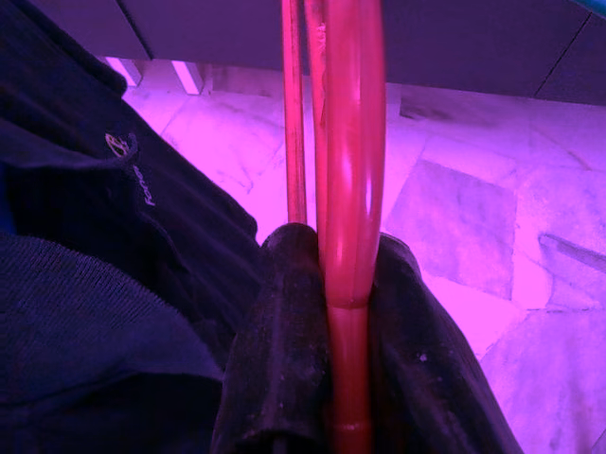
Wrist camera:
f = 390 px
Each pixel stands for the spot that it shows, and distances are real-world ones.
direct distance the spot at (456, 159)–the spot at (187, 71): 696 mm
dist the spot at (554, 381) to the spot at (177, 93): 1087 mm
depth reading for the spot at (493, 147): 896 mm
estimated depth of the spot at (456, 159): 893 mm
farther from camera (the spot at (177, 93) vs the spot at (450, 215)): the spot at (177, 93)
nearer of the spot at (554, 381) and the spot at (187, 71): the spot at (554, 381)
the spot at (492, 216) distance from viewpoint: 835 mm
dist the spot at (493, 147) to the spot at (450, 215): 212 mm
